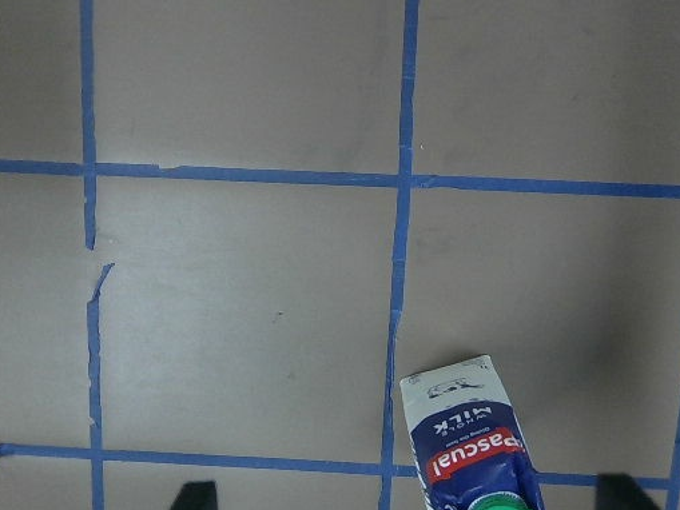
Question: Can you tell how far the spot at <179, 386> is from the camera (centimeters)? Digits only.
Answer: 51.0

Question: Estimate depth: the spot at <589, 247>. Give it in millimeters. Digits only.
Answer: 473

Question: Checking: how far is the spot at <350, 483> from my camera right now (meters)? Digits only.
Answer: 0.515

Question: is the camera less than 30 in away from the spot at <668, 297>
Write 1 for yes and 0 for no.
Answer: 1

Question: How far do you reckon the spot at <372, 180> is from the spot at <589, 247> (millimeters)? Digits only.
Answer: 175

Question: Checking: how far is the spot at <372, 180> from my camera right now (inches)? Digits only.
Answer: 18.7

